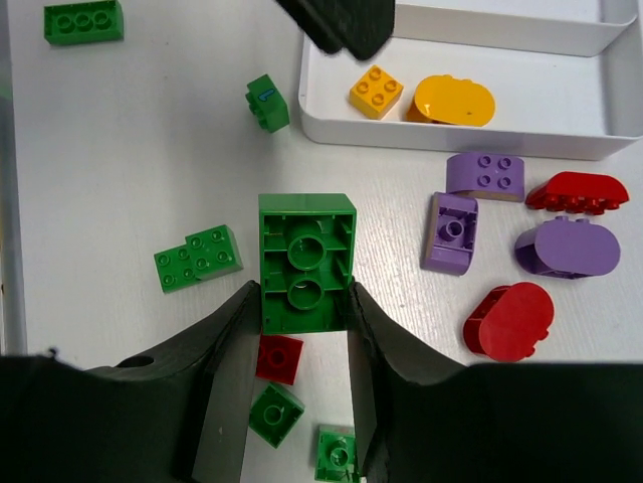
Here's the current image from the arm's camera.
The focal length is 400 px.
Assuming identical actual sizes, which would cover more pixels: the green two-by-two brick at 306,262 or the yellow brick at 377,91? the green two-by-two brick
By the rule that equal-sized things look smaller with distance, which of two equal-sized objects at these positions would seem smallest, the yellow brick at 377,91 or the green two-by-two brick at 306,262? the yellow brick
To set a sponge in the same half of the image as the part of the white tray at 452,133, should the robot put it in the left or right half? right
